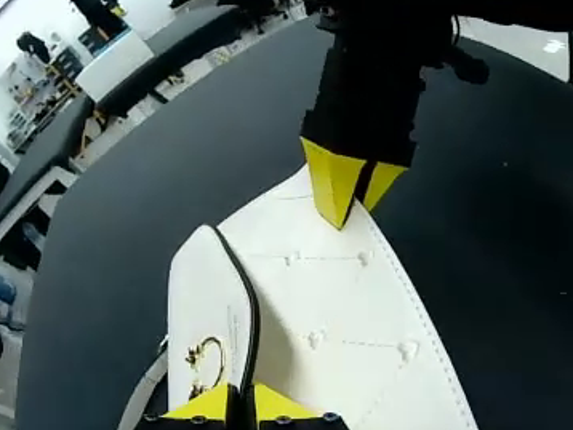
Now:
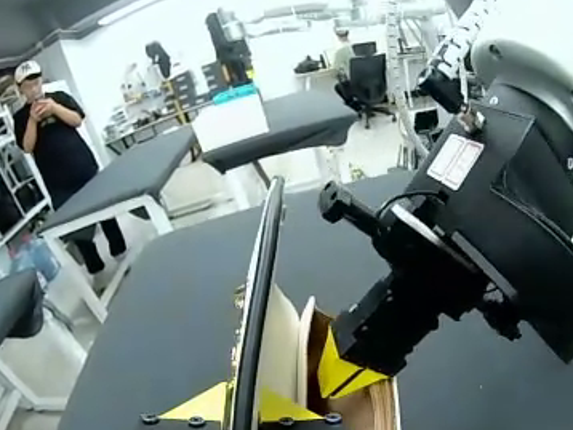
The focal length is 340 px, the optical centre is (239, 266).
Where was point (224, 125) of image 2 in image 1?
[109, 68]
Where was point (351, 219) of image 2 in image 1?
moved
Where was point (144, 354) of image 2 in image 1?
[71, 306]
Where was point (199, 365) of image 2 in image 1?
[128, 287]
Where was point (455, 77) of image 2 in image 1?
moved
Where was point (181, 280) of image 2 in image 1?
[93, 212]
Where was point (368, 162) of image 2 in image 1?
hidden
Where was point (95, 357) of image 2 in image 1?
[29, 337]
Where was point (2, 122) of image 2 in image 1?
out of view
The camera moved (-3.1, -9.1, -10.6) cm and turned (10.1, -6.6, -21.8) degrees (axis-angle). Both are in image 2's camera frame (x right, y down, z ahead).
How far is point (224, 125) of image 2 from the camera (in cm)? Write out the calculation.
In image 1: (109, 68)
Lens distortion: too large to triangulate
Estimated depth ≈ 149.1 cm
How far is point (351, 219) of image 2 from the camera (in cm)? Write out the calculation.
In image 1: it moved, so can't triangulate
Estimated depth ≈ 13.9 cm
